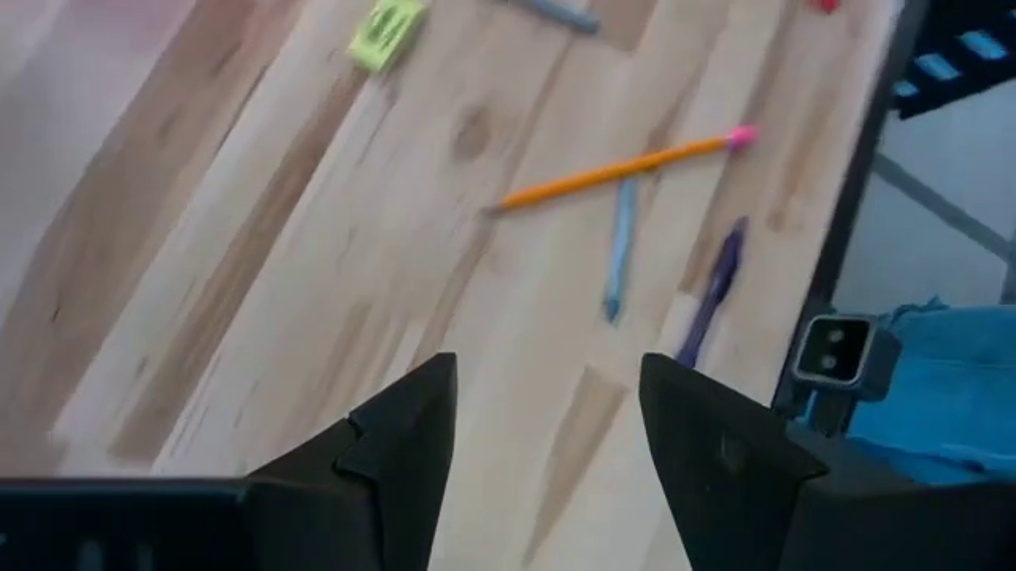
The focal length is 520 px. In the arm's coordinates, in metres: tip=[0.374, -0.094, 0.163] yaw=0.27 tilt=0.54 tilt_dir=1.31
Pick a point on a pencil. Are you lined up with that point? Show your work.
Pencil: at (619, 167)
Spot straight below the gripper: (437, 362)
Gap right in the picture ≈ 0.107 m
Gap up in the picture ≈ 0.116 m
Picture right, in the arm's axes = (cos(yaw), sin(yaw)) = (cos(0.27), sin(0.27)) = (0.964, 0.267)
Picture up, in the arm's axes = (-sin(yaw), cos(yaw)) = (-0.267, 0.964)
Move = gap right * picture right + gap up * picture up = 0.107 * (0.964, 0.267) + 0.116 * (-0.267, 0.964) = (0.072, 0.140) m
New position = tip + move = (0.374, -0.094) + (0.072, 0.140) = (0.446, 0.046) m
Distance to move = sqrt(0.072^2 + 0.140^2) = 0.157 m
Lined up (within 0.02 m)? 0.157 >= 0.02, so no
